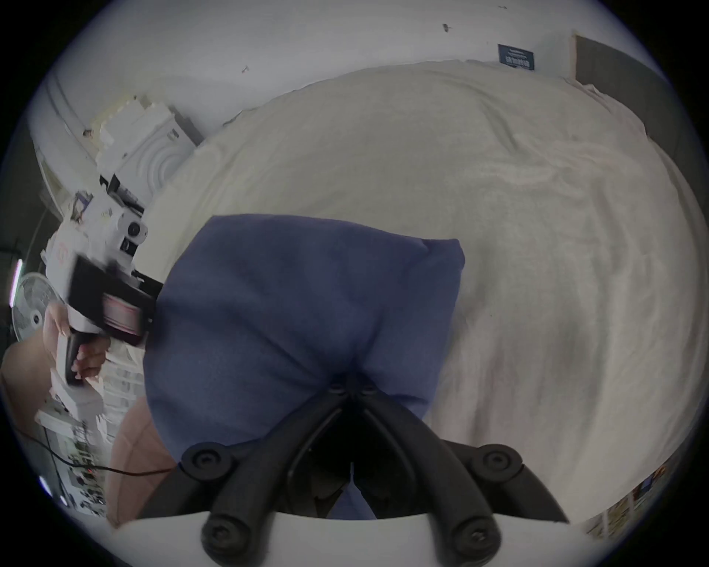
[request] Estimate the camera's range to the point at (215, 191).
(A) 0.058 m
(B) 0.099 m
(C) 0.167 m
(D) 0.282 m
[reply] D
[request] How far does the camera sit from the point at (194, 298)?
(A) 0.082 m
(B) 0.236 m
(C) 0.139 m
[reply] C
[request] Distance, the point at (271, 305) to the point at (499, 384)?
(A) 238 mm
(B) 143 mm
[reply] B
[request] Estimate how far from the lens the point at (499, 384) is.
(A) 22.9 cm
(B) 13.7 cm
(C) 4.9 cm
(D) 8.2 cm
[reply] D
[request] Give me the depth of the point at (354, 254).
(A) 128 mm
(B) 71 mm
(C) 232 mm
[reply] A
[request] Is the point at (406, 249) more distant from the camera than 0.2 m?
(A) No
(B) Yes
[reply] A
